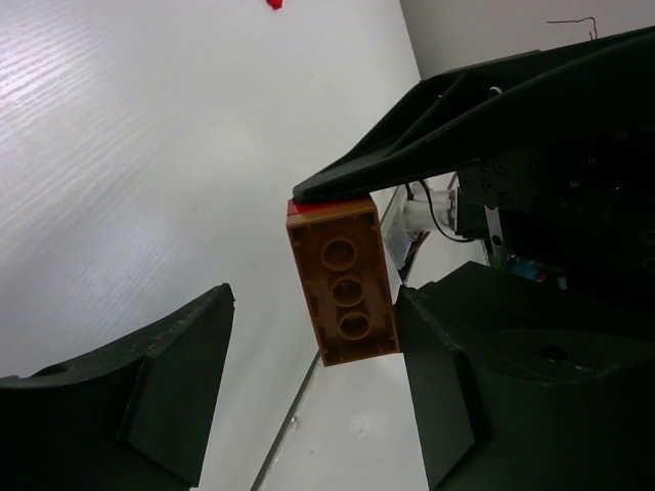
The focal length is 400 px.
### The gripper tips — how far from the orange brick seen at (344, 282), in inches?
0.5 inches

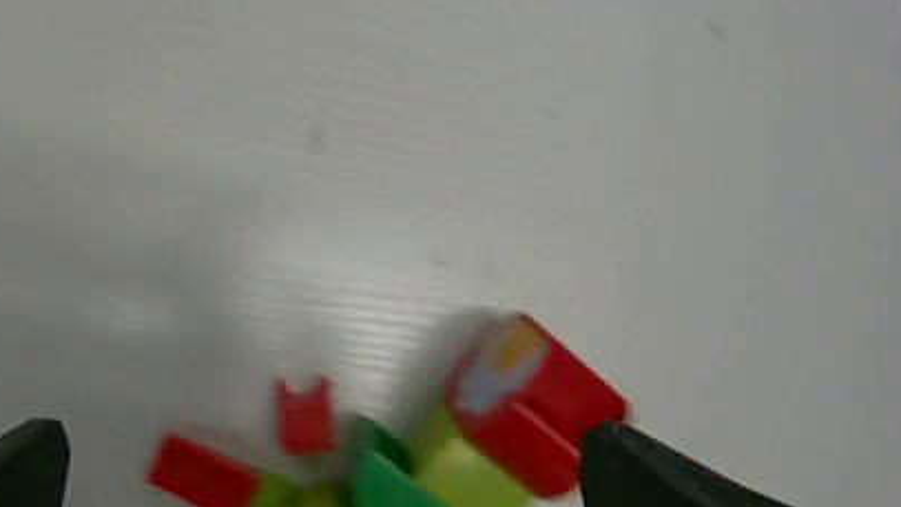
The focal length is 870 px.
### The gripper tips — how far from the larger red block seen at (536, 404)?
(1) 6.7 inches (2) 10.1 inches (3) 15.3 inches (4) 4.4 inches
4

